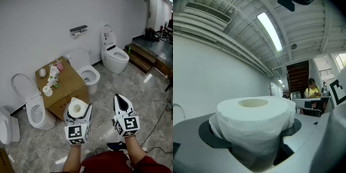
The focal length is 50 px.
Is point (231, 80) located more distant from the camera compared to point (251, 48)? Answer yes or no.

No.

Is point (207, 67) located more distant from the camera compared to point (214, 59)? Answer yes or no.

No.

Is point (246, 76) located more distant from the camera compared to point (208, 89)? Answer yes or no.

Yes.

What depth would a depth sensor at the camera report for point (279, 57)? Use metres. A rough figure will do. Digits only.

2.5

If I drew a straight line from point (251, 48) to point (207, 67), how long would it be? Use metres. A rough figure will do. Digits only.

1.8

